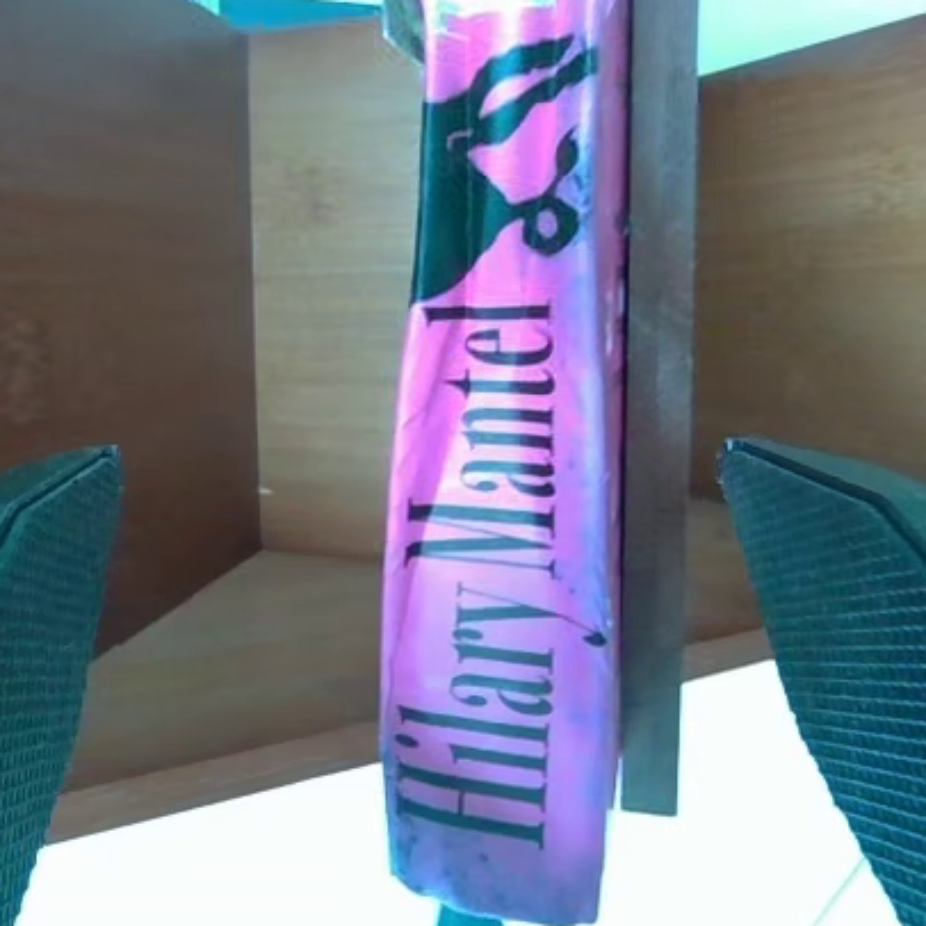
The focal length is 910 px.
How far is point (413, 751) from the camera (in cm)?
10.1
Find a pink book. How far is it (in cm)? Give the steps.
Location: (509, 530)
Edge pixels: (401, 384), (622, 387)
Apparent span = √((622 − 401)² + (387 − 384)²) = 221 px
Real span ≈ 2.4 cm
Depth = focal length × real span ÷ apparent span = 910 × 2.4 ÷ 221 = 9.9 cm
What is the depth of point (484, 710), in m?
0.098
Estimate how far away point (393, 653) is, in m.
0.103
